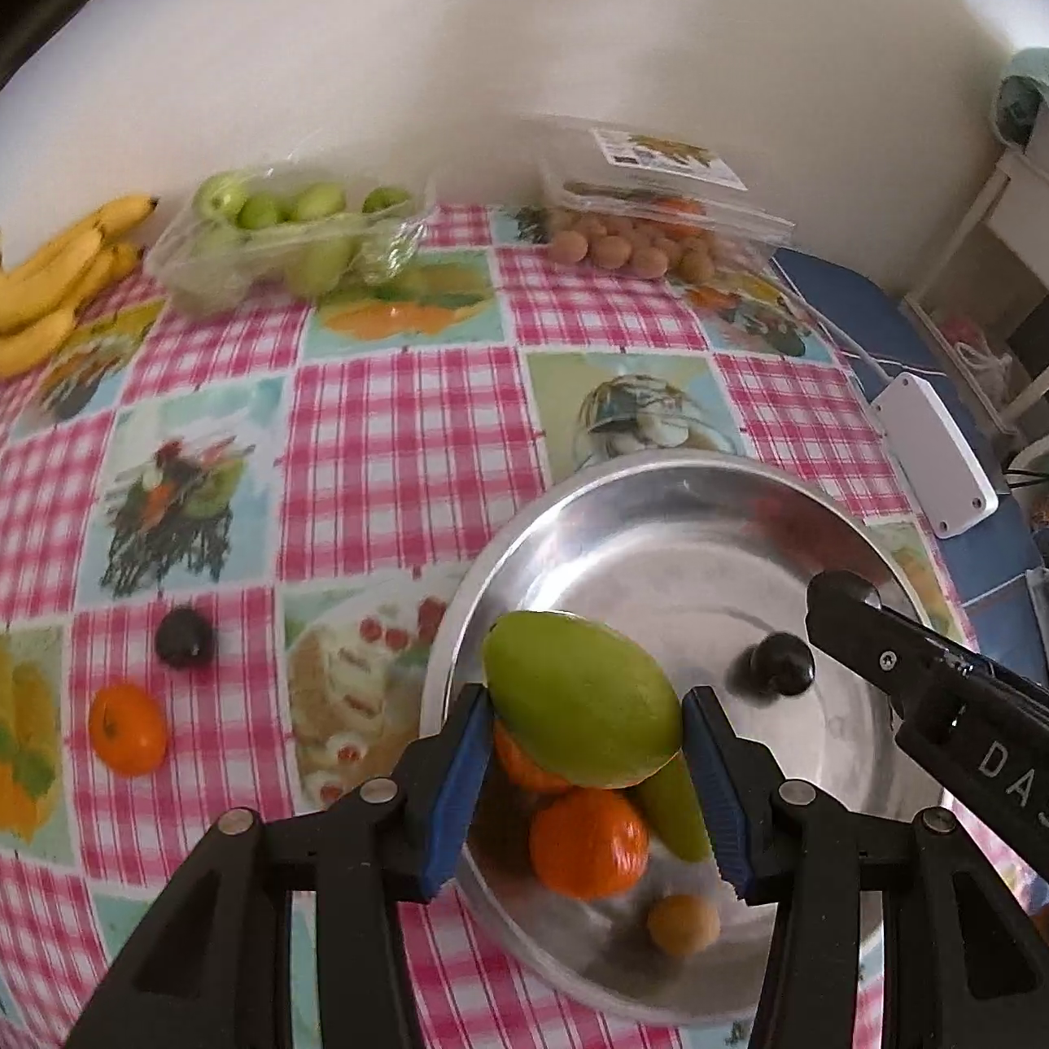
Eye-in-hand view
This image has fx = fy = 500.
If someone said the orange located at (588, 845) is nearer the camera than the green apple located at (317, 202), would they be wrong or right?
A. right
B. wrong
A
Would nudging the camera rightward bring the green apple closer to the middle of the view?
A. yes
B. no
B
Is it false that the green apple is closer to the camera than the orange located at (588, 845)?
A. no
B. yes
B
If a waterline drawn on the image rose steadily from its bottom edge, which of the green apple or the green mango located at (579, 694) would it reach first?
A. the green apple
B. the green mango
B
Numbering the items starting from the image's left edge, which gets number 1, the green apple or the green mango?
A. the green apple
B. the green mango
A
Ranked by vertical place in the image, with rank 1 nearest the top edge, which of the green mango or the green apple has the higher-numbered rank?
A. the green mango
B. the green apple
A
